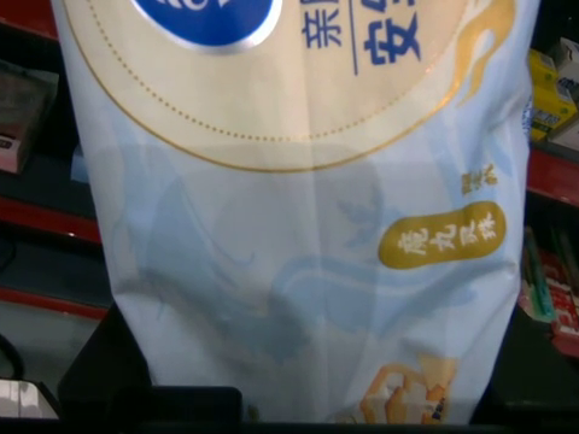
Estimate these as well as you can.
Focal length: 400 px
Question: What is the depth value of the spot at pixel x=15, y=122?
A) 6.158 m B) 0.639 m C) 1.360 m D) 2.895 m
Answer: B)

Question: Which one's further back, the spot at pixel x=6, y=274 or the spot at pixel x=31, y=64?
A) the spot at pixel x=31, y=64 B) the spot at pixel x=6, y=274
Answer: B)

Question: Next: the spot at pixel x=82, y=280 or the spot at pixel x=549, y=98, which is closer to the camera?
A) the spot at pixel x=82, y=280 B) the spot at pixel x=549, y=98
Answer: B)

